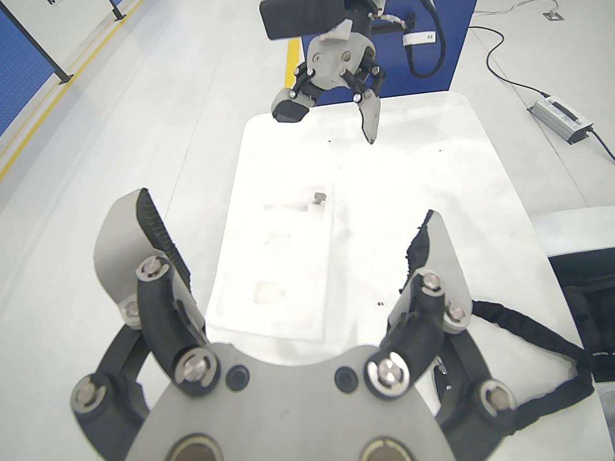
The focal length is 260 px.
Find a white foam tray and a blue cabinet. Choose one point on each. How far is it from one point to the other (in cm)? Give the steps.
White foam tray: at (287, 286), depth ~ 43.7 cm
Blue cabinet: at (452, 46), depth ~ 61.5 cm
Offset across the image ~ 66.8 cm
Depth offset = 61.5 - 43.7 = 17.8 cm
Straight-line distance = sqrt(offset across the image**2 + depth offset**2) = sqrt(66.8**2 + 17.8**2) = 69.1 cm
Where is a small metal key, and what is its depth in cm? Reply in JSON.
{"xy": [318, 198], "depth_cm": 52.2}
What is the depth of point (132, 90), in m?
2.203
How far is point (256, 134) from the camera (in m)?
0.701
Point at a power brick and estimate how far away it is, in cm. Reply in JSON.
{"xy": [561, 119], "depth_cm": 114.4}
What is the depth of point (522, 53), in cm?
153.2
